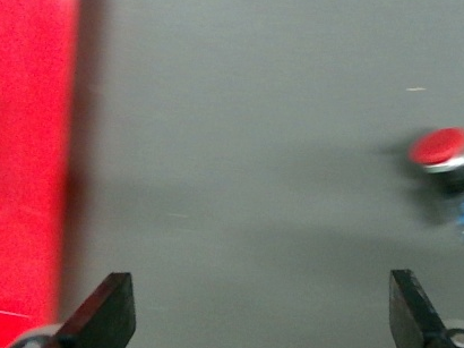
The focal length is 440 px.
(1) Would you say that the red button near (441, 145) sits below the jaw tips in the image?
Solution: No.
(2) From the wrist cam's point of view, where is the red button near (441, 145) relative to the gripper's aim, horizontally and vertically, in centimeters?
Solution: Right by 12 centimetres, then up by 4 centimetres.
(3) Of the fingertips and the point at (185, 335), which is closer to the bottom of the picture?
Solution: The point at (185, 335).
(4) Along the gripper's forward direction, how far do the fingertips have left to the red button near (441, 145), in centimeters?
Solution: 15 centimetres.
